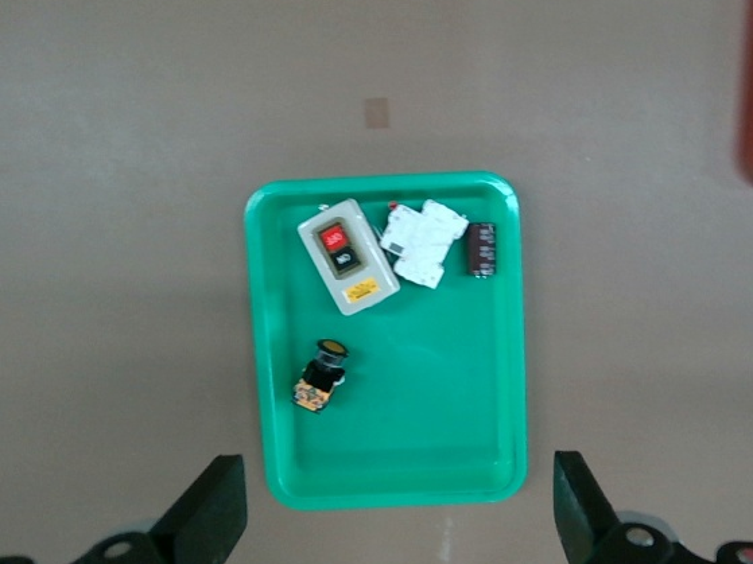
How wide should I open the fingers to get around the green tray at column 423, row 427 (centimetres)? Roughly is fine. 26 centimetres
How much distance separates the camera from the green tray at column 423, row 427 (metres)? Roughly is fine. 0.55 metres
